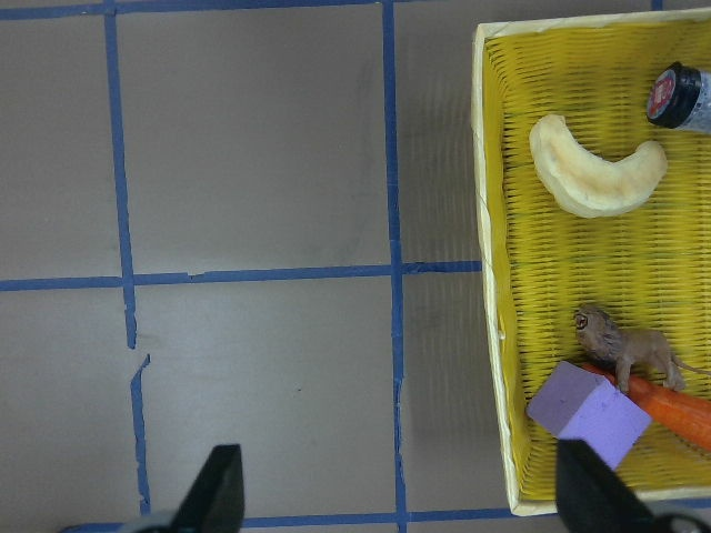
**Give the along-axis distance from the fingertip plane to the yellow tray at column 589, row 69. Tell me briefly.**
Looks like 0.299m.

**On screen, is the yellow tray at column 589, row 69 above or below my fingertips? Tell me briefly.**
The yellow tray at column 589, row 69 appears above the fingertips in the photo.

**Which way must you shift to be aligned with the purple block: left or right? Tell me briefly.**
Right, as far as I can tell.

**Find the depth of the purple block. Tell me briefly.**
0.407m.

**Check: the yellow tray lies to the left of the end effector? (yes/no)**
No

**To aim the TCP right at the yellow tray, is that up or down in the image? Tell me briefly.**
In the picture, up.

